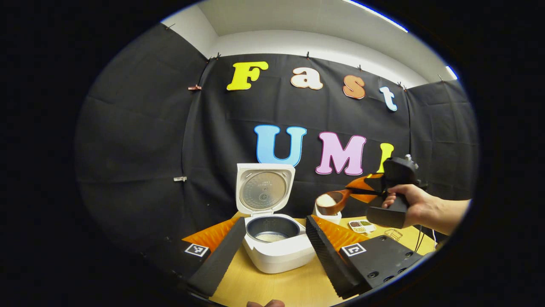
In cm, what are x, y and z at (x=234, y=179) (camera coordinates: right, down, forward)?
(-24.9, 17.3, 85.1)

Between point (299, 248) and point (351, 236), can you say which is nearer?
point (351, 236)

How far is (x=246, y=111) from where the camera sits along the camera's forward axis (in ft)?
2.785

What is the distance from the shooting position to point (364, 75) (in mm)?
780

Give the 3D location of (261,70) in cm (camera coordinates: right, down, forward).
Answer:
(-8.3, -73.1, 84.1)

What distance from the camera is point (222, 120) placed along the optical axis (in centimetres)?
84.3

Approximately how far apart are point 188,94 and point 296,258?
3.876ft

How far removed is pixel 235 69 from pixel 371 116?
3.678 feet

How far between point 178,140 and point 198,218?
661 mm

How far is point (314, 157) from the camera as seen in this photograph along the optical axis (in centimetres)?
84.7

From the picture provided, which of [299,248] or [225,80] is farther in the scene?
[225,80]

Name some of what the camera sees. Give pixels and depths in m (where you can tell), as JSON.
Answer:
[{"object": "wooden spoon", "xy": [331, 203]}, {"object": "white rice cooker", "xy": [279, 252], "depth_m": 0.292}]

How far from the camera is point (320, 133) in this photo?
0.841 m

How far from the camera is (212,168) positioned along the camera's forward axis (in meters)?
0.858

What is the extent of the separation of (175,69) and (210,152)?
721 millimetres

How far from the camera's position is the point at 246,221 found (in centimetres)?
48.6

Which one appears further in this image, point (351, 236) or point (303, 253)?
point (303, 253)

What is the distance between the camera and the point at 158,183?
579mm
